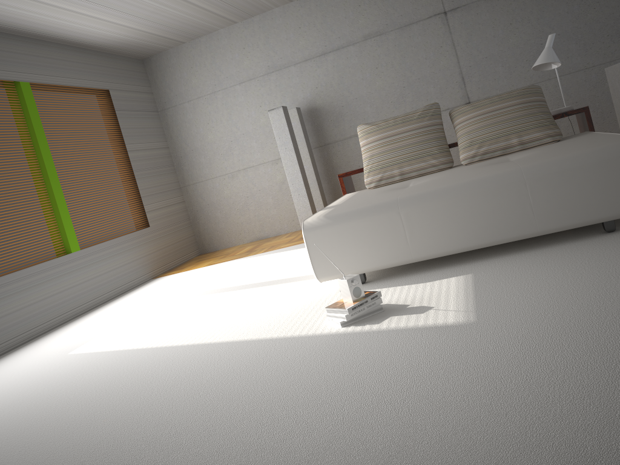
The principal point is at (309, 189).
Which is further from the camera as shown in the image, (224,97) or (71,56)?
(224,97)

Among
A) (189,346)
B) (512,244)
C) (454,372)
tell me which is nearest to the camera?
(454,372)

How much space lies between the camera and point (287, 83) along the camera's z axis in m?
7.65

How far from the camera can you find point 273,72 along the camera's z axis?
25.2 feet

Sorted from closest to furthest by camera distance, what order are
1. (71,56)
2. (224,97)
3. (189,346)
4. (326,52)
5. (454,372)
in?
(454,372) → (189,346) → (71,56) → (326,52) → (224,97)

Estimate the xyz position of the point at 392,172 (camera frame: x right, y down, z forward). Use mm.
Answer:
(721, -147, 4669)

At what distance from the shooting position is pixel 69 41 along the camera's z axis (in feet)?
21.5

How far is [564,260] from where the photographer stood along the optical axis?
2909 mm

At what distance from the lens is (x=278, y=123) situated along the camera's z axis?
22.2ft

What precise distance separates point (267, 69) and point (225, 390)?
19.4 ft

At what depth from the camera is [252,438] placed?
1.90m

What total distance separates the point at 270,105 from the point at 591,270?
5.73 metres

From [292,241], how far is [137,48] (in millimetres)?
3562

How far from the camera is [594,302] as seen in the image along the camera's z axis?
2238 millimetres

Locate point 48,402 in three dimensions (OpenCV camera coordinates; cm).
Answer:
(-147, 119, 300)

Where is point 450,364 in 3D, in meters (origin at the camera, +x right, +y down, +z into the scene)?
(0.54, 0.67, 2.04)

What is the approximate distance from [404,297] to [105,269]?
436cm

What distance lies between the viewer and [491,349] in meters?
2.07

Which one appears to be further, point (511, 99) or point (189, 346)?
point (511, 99)

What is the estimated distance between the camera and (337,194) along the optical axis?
25.1ft

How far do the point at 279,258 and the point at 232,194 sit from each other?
2545 millimetres

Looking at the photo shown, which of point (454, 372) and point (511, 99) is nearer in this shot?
point (454, 372)

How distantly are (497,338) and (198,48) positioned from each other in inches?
269
